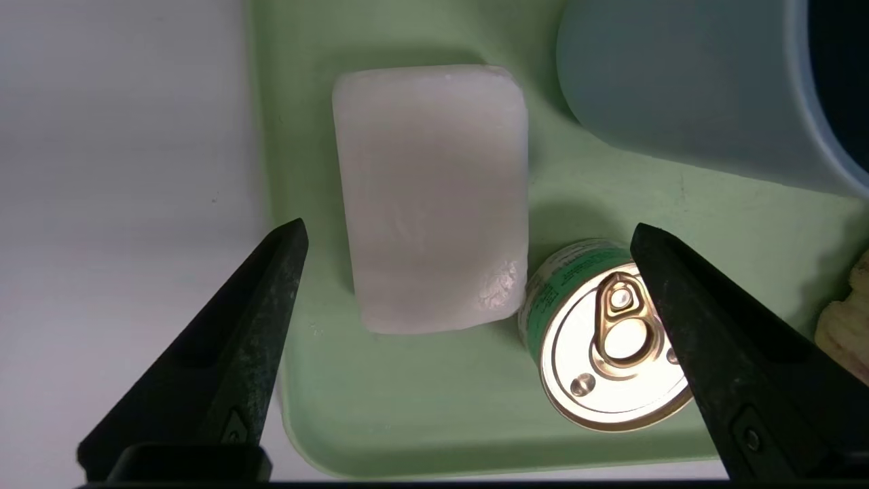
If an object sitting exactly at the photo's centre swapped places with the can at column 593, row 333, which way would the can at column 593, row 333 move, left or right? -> left
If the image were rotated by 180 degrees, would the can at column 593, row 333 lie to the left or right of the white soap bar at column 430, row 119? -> left
